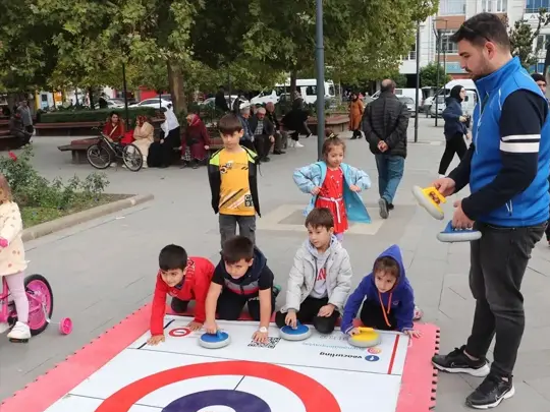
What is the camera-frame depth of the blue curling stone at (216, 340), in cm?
403.9
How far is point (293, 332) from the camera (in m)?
4.176
